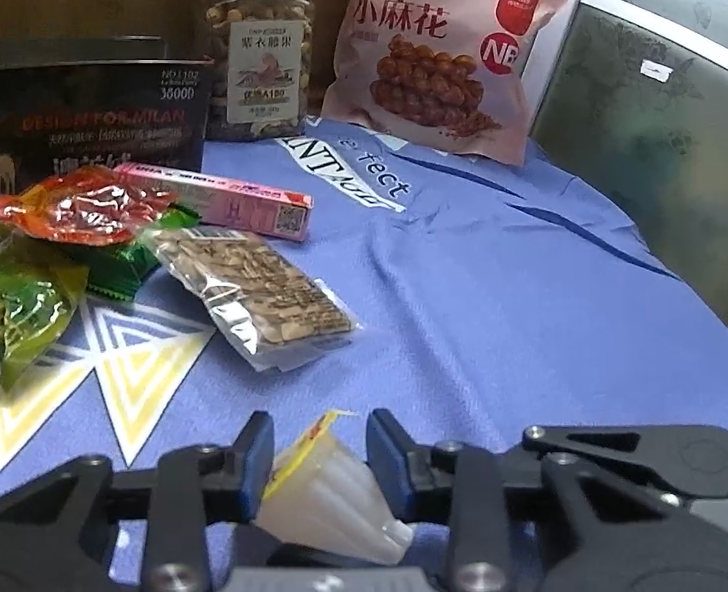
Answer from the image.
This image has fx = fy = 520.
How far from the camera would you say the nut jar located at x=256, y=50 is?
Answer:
374 mm.
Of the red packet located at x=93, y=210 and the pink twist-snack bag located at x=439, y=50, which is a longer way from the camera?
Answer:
The pink twist-snack bag.
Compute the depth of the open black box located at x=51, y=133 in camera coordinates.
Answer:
241 mm.
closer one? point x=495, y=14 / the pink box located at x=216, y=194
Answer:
The pink box located at x=216, y=194.
